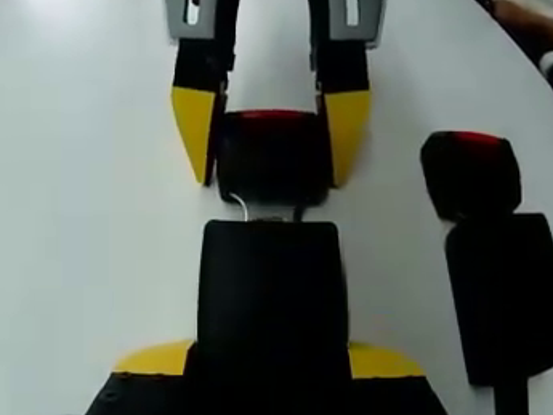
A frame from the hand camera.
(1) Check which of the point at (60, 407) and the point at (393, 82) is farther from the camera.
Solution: The point at (393, 82)
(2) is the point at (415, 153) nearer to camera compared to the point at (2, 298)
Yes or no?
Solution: No
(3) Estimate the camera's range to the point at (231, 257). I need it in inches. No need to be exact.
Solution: ~4 in
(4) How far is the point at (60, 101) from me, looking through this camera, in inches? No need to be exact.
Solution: ~8 in
